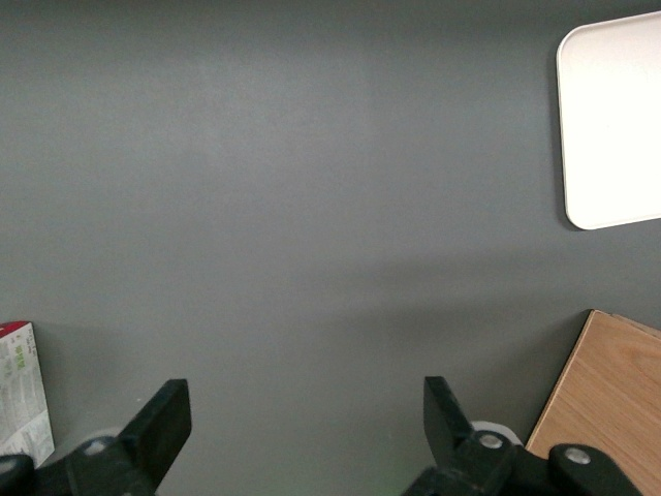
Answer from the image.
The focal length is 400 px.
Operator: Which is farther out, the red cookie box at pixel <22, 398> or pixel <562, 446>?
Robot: The red cookie box at pixel <22, 398>.
